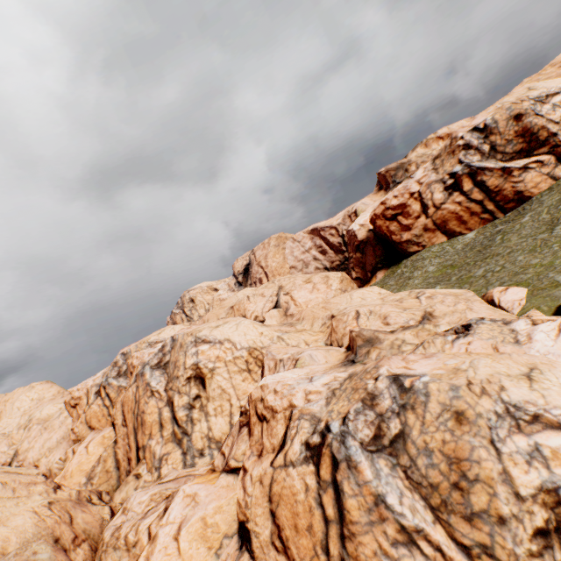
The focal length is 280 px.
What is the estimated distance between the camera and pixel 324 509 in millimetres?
9344

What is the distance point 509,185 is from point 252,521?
1816 inches

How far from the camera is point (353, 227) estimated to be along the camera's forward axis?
59938 mm

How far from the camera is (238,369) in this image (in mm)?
27297

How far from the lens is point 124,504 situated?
1895 centimetres

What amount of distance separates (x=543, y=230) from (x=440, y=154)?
23.4 meters

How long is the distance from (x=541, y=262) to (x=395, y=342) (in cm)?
1500

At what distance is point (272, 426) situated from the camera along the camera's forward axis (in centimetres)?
1344

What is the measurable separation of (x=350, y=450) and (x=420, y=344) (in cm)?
855

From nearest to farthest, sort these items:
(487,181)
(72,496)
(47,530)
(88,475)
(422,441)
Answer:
(422,441) < (47,530) < (72,496) < (88,475) < (487,181)

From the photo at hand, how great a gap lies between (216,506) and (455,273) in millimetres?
32247

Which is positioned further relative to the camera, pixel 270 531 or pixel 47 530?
pixel 47 530

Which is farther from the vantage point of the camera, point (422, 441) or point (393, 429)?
point (393, 429)

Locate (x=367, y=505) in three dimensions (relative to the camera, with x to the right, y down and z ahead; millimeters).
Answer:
(2565, 6613, 8250)

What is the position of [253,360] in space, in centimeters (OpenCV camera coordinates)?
(-267, 802, 2806)

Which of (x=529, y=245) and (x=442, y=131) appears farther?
(x=442, y=131)

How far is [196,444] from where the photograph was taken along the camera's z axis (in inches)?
1003

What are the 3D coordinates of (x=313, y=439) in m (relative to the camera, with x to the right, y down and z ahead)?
(1.25, 6.04, 10.64)

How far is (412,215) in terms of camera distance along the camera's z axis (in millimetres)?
46375

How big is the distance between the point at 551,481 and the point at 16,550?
2050 centimetres

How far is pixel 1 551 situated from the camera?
44.0ft

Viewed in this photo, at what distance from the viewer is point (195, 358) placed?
2836cm

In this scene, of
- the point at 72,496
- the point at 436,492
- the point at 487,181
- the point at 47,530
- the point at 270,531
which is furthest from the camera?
the point at 487,181
